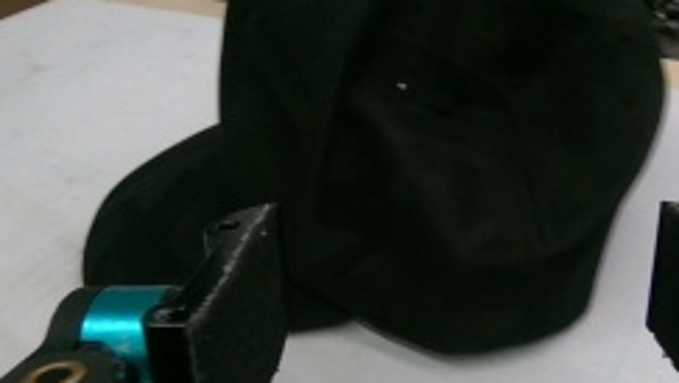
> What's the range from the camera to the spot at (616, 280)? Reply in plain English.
Measured from the camera, the spot at (616, 280) is 20.9 centimeters away.
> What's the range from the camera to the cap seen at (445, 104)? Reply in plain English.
Measured from the camera, the cap seen at (445, 104) is 19.1 centimeters away.
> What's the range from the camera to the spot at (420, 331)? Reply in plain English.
Measured from the camera, the spot at (420, 331) is 19.7 centimeters away.
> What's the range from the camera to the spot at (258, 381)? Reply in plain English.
Measured from the camera, the spot at (258, 381) is 8.7 centimeters away.
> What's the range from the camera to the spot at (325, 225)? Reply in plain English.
Measured from the camera, the spot at (325, 225) is 19.8 centimeters away.
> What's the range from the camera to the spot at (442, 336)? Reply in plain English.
Measured from the camera, the spot at (442, 336) is 19.4 centimeters away.
